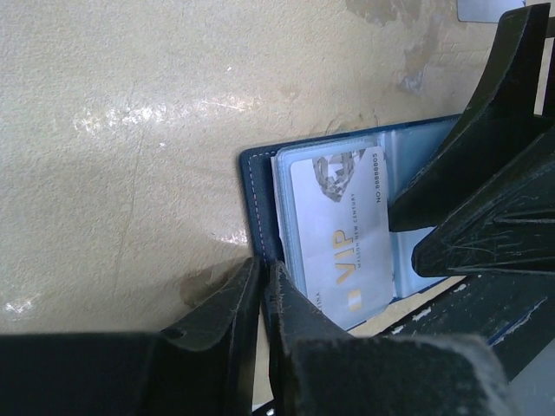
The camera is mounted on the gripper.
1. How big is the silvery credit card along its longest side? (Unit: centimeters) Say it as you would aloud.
nine centimetres
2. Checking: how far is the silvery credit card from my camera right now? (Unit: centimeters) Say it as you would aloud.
sixteen centimetres
